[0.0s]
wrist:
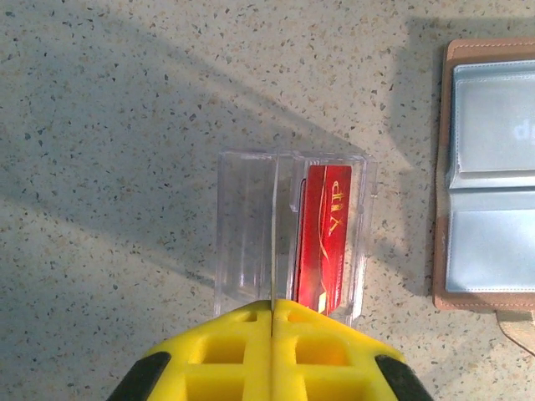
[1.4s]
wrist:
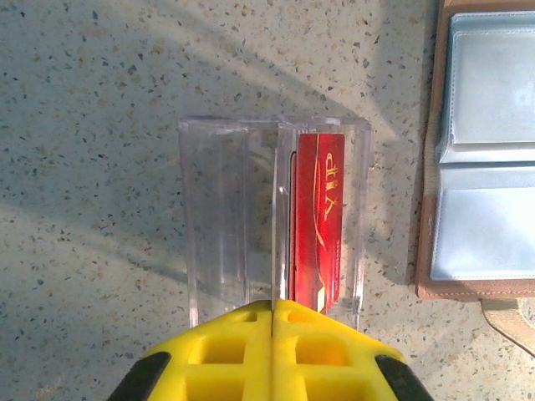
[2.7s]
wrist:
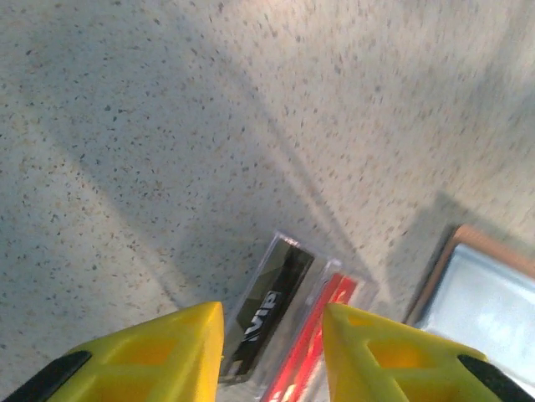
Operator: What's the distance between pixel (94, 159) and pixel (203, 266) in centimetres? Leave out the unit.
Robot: 10.5
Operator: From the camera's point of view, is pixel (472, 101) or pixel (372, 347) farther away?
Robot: pixel (472, 101)
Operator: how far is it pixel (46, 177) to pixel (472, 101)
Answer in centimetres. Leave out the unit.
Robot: 30.7
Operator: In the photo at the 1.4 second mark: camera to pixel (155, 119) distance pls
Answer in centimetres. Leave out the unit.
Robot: 15.9
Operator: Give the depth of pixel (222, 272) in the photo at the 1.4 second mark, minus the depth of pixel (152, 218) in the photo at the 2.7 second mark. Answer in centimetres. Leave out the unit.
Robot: -4.9
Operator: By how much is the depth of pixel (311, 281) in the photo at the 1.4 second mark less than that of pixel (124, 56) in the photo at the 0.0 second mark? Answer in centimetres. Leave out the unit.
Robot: 6.6
